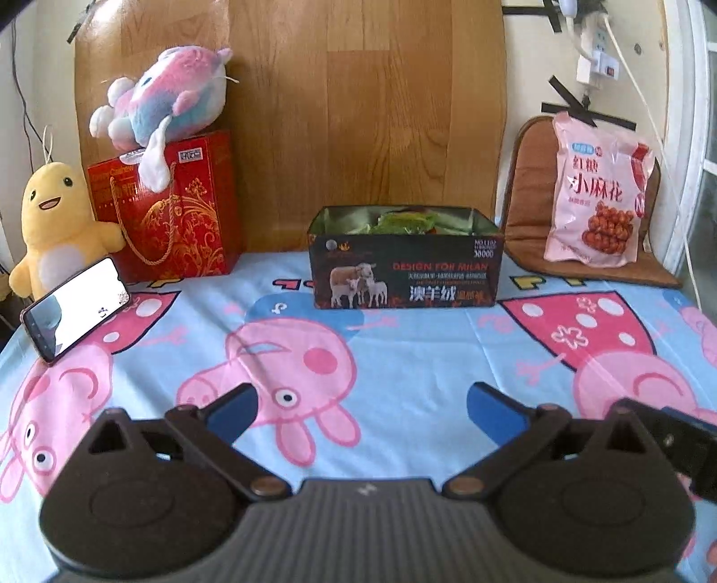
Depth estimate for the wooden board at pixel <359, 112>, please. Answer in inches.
~16.4 inches

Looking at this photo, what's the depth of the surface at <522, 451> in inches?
~2.7 inches

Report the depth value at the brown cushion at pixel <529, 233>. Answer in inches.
~20.1 inches

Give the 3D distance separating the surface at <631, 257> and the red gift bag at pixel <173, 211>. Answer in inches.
~28.9 inches

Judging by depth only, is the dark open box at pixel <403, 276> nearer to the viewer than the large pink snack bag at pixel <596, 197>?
yes

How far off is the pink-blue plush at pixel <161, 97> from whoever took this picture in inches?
~10.6 inches

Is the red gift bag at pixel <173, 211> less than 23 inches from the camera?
yes

